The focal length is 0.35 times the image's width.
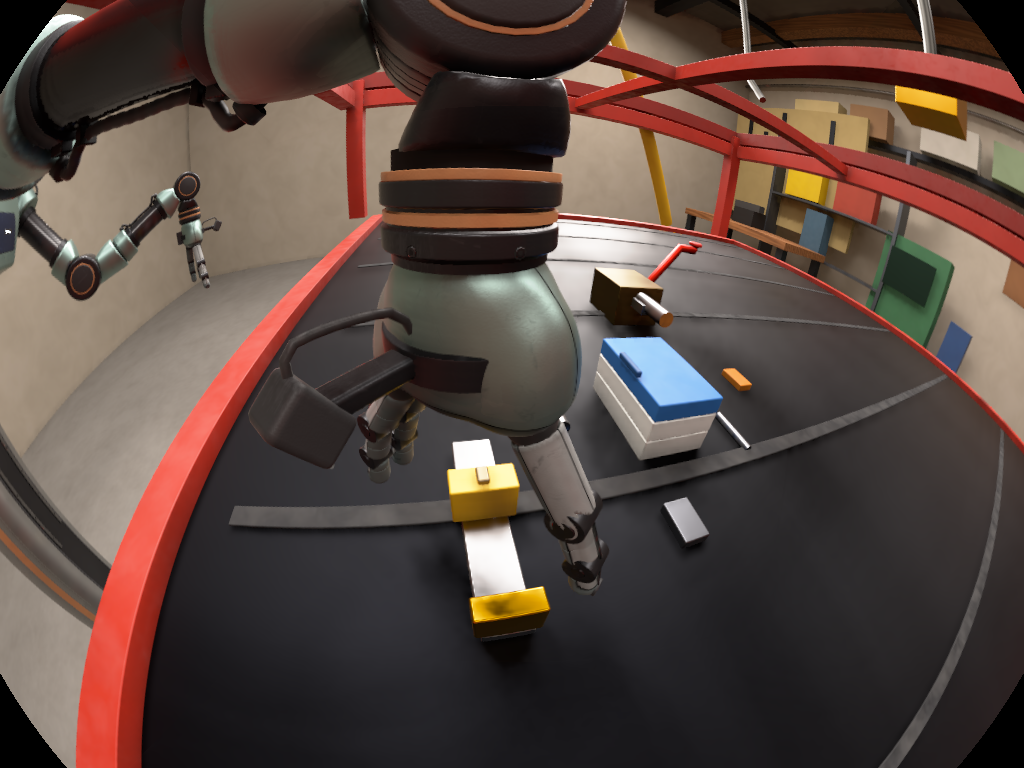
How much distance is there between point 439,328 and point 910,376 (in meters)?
1.455

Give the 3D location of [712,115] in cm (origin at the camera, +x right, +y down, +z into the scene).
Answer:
(335.3, -449.1, 404.8)

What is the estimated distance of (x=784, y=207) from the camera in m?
3.624

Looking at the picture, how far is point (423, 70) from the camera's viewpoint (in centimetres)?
6.4

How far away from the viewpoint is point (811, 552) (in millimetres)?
246

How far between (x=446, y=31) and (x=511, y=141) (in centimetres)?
3.3

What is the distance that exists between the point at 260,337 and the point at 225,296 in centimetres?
411.6

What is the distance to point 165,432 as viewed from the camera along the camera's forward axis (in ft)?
4.463

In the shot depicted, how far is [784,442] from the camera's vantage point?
380mm

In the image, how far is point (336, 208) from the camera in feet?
13.261

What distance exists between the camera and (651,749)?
0.130m

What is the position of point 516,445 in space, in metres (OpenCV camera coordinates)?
(0.002, 0.024, 0.135)

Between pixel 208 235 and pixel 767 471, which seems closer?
pixel 767 471

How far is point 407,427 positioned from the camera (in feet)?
0.688

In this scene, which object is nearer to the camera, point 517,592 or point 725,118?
point 517,592

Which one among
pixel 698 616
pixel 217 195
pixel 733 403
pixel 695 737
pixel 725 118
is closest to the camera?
pixel 695 737

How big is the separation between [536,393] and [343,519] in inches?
10.00

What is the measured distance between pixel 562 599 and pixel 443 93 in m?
0.294

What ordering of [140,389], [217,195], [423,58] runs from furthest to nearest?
1. [217,195]
2. [140,389]
3. [423,58]

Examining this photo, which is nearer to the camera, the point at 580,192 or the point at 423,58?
the point at 423,58

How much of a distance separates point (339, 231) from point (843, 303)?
5.403 meters

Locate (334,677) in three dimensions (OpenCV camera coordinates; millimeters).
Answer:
(-123, 203, 163)

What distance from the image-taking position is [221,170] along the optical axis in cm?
316.6
